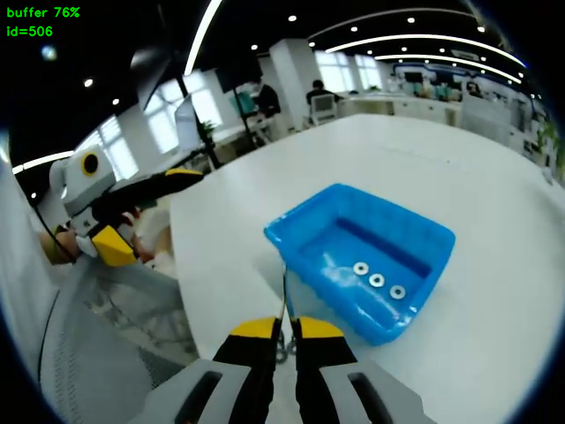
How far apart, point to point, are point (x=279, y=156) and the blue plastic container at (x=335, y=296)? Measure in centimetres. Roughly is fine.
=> 53
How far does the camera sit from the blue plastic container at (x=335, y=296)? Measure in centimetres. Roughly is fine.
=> 13
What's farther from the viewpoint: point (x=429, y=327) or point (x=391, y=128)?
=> point (x=391, y=128)
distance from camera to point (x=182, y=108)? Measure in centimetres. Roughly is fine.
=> 63
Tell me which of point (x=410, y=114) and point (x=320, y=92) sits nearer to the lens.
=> point (x=410, y=114)
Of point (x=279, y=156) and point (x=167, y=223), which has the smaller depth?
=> point (x=279, y=156)
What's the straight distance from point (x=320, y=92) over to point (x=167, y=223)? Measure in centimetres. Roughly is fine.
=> 288
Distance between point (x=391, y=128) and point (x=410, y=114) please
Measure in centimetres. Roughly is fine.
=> 198
